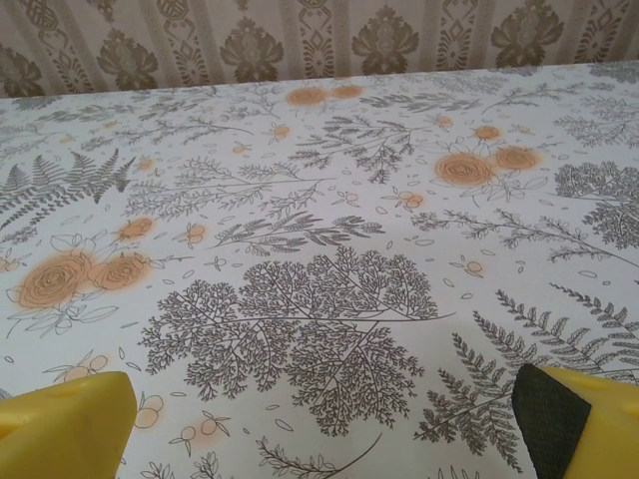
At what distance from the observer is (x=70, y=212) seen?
0.29 metres

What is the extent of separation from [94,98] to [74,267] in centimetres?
26.8

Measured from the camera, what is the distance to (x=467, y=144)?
30.8cm

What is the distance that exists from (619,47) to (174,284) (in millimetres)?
478

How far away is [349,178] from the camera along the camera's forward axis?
0.948 feet

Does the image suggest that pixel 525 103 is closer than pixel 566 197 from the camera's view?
No

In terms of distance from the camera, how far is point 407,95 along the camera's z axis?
373 millimetres

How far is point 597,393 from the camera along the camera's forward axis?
7.5 centimetres

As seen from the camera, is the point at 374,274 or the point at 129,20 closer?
the point at 374,274

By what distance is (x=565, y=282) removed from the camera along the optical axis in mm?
209

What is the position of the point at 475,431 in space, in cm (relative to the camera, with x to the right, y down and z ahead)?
(6.4, 8.0, 16.0)

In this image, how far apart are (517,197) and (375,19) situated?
0.787ft

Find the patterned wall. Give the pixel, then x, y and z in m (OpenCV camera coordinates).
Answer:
(300, 40), at (-0.023, -0.206, 0.402)

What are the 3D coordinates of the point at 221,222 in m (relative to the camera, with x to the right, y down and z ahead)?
(-0.069, -0.012, 0.265)

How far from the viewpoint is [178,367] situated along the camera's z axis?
7.55 inches

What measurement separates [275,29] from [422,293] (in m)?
0.32

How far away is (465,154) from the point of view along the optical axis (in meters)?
0.30

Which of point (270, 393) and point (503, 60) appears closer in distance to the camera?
point (270, 393)
